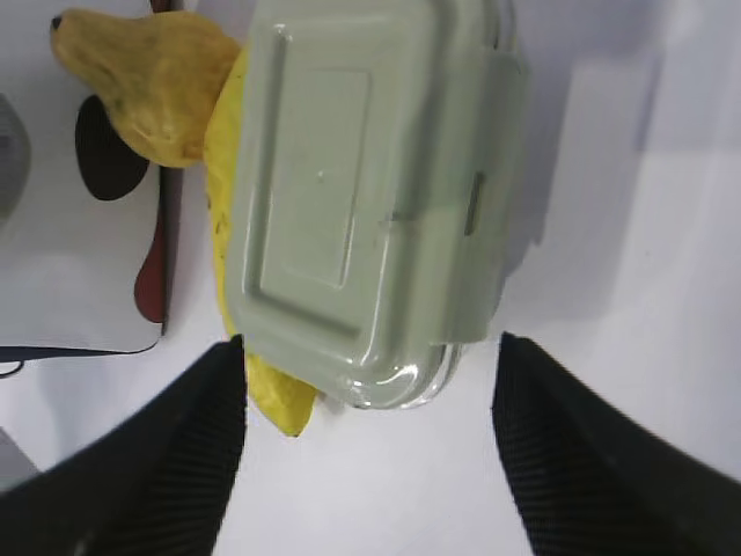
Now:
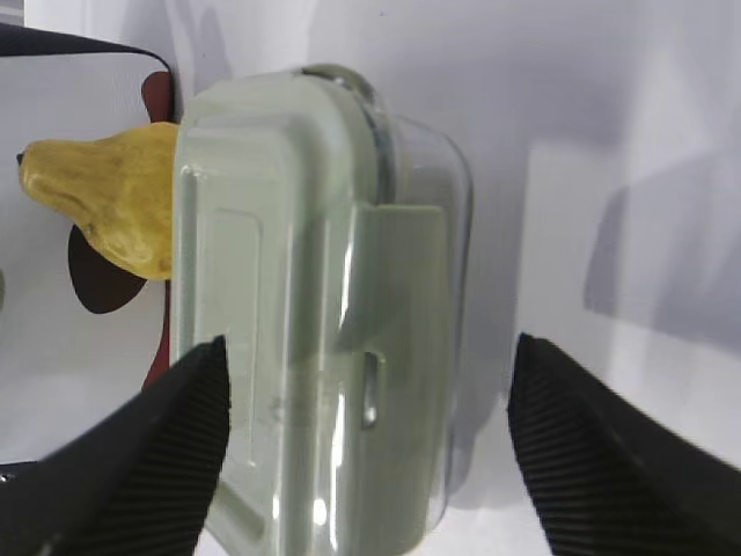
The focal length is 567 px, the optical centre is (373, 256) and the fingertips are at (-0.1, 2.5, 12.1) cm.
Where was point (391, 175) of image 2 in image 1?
[502, 29]
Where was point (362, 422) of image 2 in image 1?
[467, 228]
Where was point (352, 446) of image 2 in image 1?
[458, 247]
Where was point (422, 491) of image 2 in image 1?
[491, 298]
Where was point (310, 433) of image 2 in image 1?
[417, 242]
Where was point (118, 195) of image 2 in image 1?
[151, 72]
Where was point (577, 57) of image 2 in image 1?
out of view
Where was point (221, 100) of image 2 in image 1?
out of view
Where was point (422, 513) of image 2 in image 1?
[489, 315]
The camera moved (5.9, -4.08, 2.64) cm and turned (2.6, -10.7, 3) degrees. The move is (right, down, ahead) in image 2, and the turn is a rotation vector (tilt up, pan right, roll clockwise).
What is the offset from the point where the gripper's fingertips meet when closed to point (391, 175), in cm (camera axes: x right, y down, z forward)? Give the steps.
In image 1: (502, 29)
Lens distortion: small
With the camera's turn undone = (502, 29) rotated by (-2.6, 10.7, -3) degrees = (604, 36)
Shift in x = 604 − 391 = 213 px
Pixels from centre = 604 − 373 = 231 px
Depth = (focal length × move right − pixels from centre × move ahead) / shift = (567 × 5.9 − 231 × 2.64) / 213 = (3345.3 − 609.84) / 213 = 2735.46 / 213 = 12.8 cm
Right of the camera = (x − centre x) × depth / focal length = (391 − 373) × 12.8 / 567 = 0.4 cm
Down from the camera = (y − centre y) × depth / focal length = (175 − 256) × 12.8 / 567 = -1.8 cm
Offset = (right, down, depth) − fingertips = (0.4, -1.8, 12.8) − (-0.1, 2.5, 12.1) = (0.5, -4.3, 0.7) cm
Between the fingers? no
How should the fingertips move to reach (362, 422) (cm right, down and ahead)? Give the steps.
In image 1: (467, 228)
Lens distortion: small
With the camera's turn undone = (467, 228) rotated by (-2.6, 10.7, -3) degrees = (579, 245)
Shift in x = 579 − 362 = 217 px
Pixels from centre = 579 − 373 = 206 px
Depth = (focal length × move right − pixels from centre × move ahead) / shift = (567 × 5.9 − 206 × 2.64) / 217 = (3345.3 − 543.84) / 217 = 2801.46 / 217 = 12.9 cm
Right of the camera = (x − centre x) × depth / focal length = (362 − 373) × 12.9 / 567 = -0.3 cm
Down from the camera = (y − centre y) × depth / focal length = (422 − 256) × 12.9 / 567 = 3.8 cm
Offset = (right, down, depth) − fingertips = (-0.3, 3.8, 12.9) − (-0.1, 2.5, 12.1) = (-0.2, 1.3, 0.8) cm
Between the fingers? maybe
